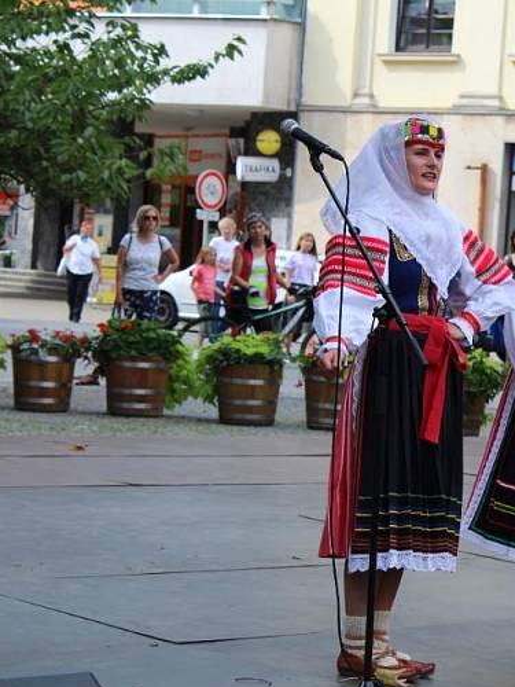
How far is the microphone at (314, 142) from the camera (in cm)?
593.0
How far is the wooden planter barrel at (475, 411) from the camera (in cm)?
1589.1
